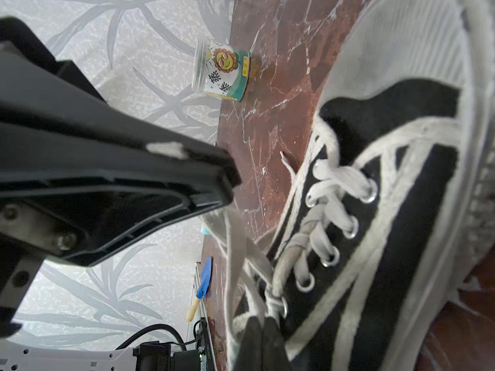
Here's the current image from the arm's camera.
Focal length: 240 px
- to reach the can seen at [222, 62] do the jaws go right?
1) No 2) Yes
- 1
- to reach the sneaker seen at [434, 116] do the jaws go right?
1) No 2) Yes
- 2
- Estimate depth: the can seen at [222, 62].
1) 579 millimeters 2) 263 millimeters 3) 390 millimeters
- 3
- How far is the can seen at [222, 62] displaced vertically from the end effector's aim, in the end effector frame?
1) 84 millimeters up 2) 84 millimeters down
- 1
- Up or down, in the image from the gripper's camera, to point the fingers at the sneaker seen at [434, 116]?
1) up 2) down
- 1
